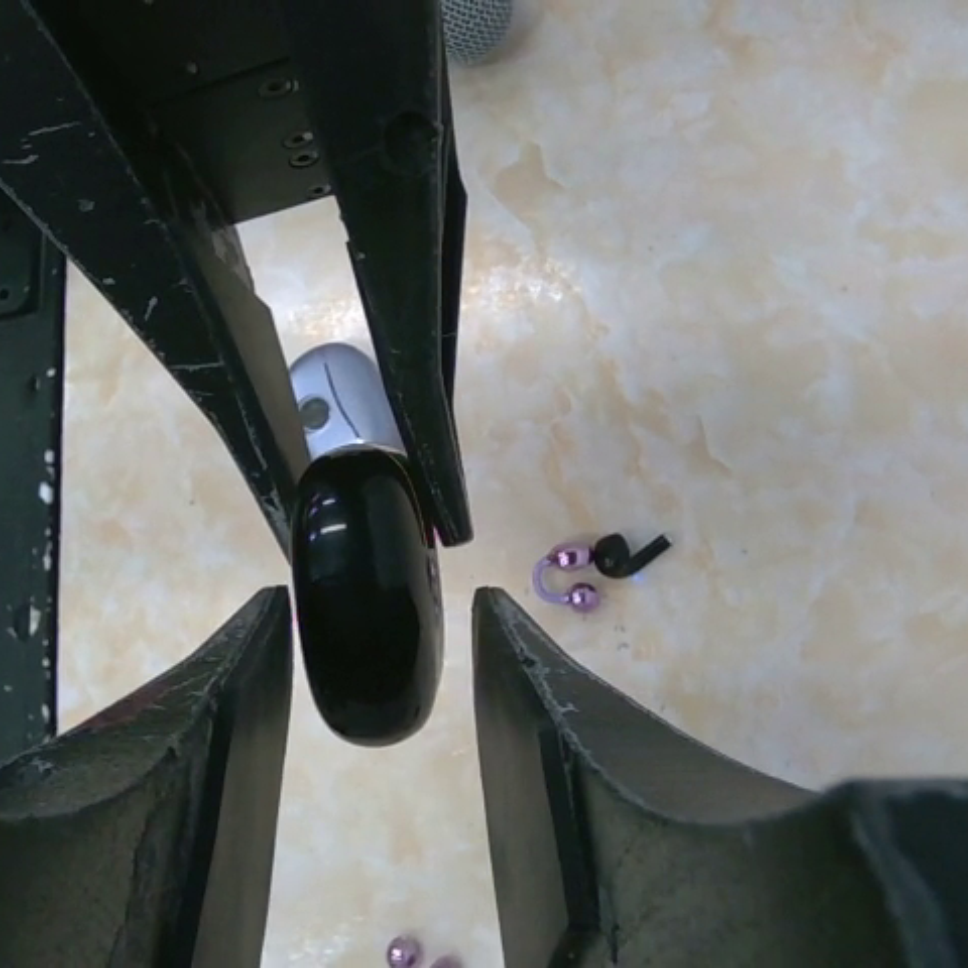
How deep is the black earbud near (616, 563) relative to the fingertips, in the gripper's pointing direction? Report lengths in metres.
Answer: approximately 0.125 m
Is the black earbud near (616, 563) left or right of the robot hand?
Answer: right
